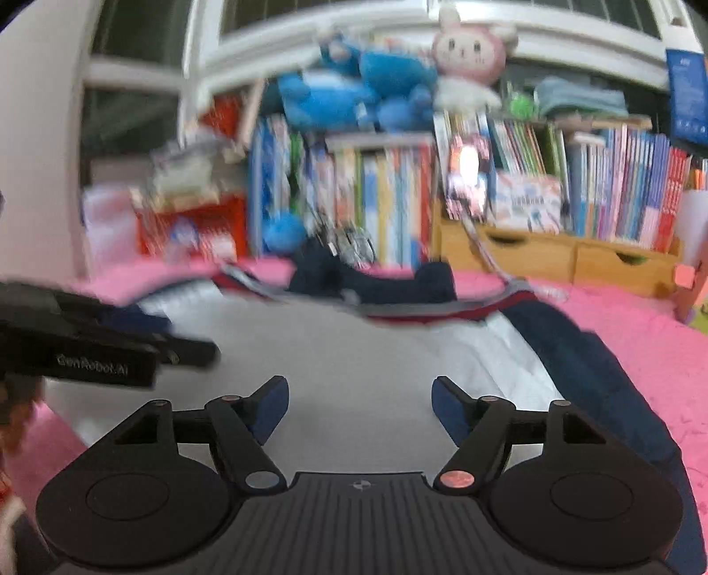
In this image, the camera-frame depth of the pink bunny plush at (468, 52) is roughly 47.7 centimeters.
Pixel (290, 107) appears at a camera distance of 54.6 centimeters.
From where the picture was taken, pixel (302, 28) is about 60.5 centimeters away.
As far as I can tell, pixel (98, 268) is 59.5 centimeters from the camera.
